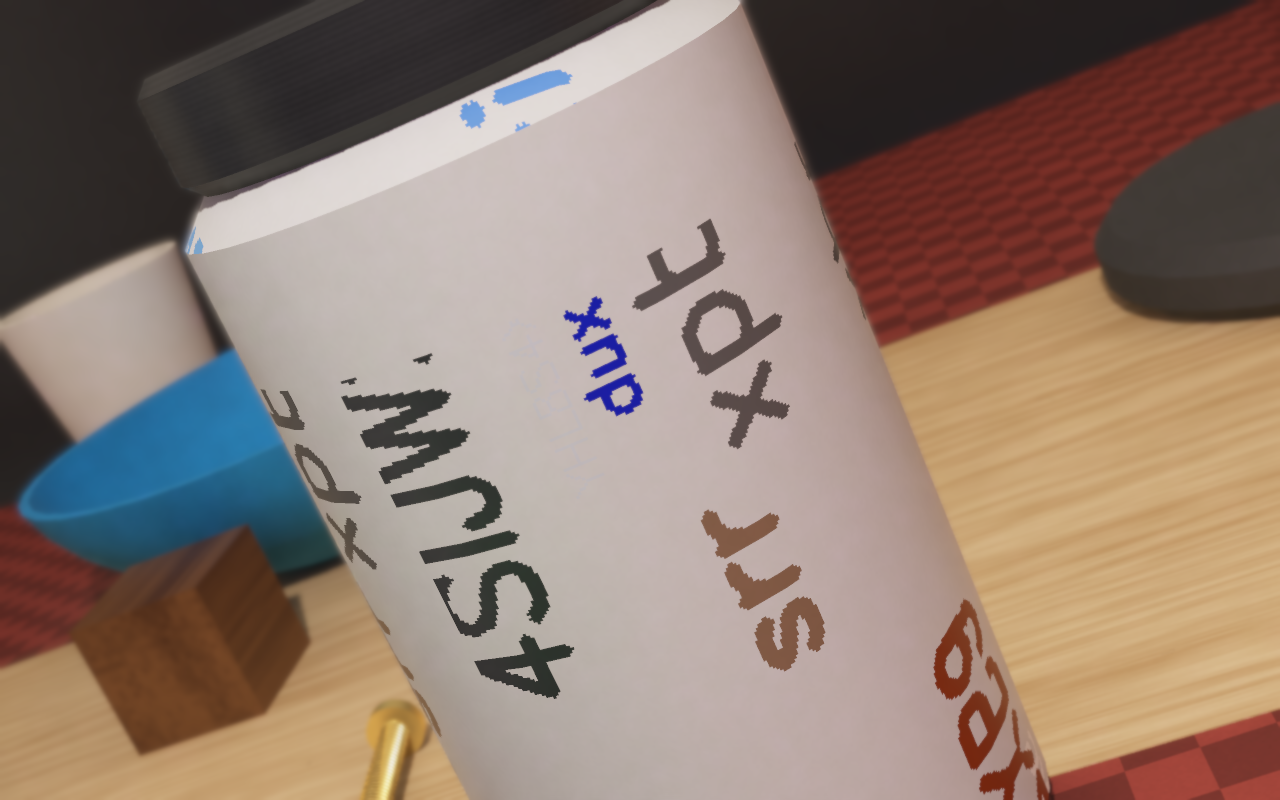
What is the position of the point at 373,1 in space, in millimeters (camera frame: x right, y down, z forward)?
(-27, -40, 172)

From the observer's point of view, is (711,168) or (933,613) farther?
(933,613)

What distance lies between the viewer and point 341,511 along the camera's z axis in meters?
0.200

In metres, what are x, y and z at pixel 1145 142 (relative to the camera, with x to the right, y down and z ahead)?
(0.157, -0.080, 0.527)

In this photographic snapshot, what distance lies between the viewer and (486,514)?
18.7 cm

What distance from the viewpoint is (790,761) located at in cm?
19.6

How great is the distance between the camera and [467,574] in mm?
192

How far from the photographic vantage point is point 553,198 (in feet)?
0.580

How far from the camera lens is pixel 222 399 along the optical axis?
0.571 m

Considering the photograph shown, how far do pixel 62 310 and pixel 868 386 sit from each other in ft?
1.413

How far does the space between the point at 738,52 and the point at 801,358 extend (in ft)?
0.117

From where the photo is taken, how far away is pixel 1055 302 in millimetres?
424

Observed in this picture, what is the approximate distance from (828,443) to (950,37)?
2.035 ft

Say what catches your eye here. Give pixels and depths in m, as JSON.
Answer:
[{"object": "bolt", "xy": [391, 745], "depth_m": 0.324}]

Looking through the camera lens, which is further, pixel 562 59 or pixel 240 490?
pixel 240 490

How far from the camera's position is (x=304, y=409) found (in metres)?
0.194

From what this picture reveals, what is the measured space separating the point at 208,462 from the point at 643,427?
398 mm
